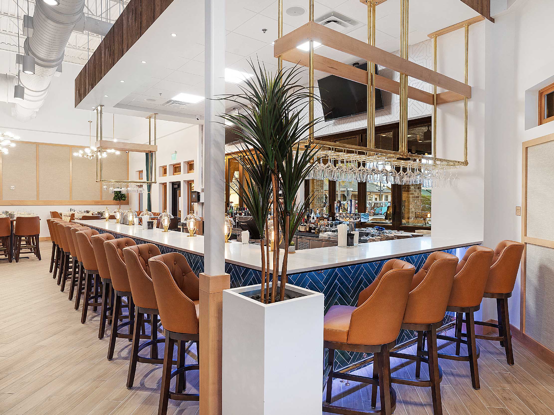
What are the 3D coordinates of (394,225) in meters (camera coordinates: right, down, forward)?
(1.97, 0.30, 6.10)

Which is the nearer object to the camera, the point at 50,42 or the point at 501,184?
the point at 501,184

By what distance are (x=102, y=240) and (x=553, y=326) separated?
4432 millimetres

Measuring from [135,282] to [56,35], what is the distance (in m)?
4.49

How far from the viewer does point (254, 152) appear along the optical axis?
225cm

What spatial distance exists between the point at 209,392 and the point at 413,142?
4.93 m

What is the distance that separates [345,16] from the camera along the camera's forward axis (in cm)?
445

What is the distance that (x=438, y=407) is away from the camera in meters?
2.52

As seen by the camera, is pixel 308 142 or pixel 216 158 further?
pixel 308 142

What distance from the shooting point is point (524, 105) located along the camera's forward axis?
3997 mm

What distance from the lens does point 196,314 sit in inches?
94.0

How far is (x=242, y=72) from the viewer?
6152mm

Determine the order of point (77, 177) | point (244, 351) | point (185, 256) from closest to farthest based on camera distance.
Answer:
point (244, 351)
point (185, 256)
point (77, 177)

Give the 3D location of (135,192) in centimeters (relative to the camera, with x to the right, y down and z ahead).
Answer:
(-587, -62, 1539)

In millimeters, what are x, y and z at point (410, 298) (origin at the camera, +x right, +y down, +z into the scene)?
(897, 610, 2447)

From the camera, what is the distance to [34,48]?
5.94 m

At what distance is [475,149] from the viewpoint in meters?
4.39

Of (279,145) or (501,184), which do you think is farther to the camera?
(501,184)

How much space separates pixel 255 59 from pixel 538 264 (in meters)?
4.58

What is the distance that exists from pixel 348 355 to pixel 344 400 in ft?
1.29

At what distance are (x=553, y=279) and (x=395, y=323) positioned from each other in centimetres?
233

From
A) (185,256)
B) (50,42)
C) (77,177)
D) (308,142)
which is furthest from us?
(77,177)

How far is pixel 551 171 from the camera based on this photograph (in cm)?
355
